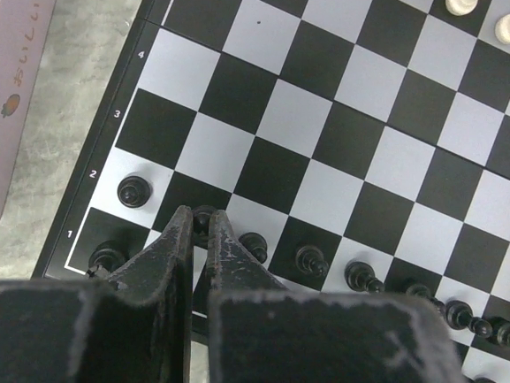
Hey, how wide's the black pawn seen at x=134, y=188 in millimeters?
About 16 millimeters
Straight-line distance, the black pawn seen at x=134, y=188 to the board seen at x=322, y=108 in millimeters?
About 104 millimeters
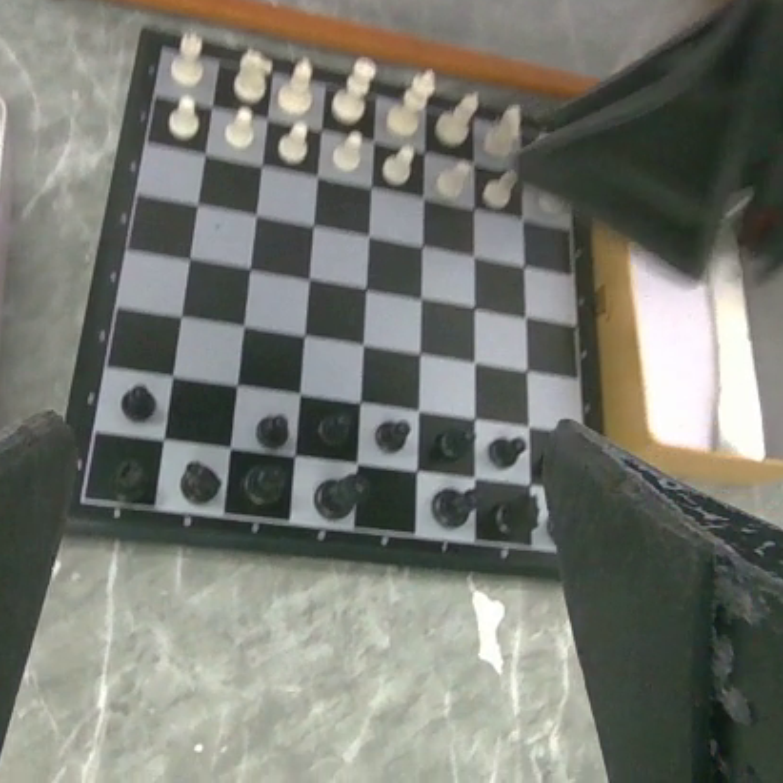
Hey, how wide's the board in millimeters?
About 279 millimeters
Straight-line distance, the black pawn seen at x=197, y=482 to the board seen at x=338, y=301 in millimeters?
About 125 millimeters
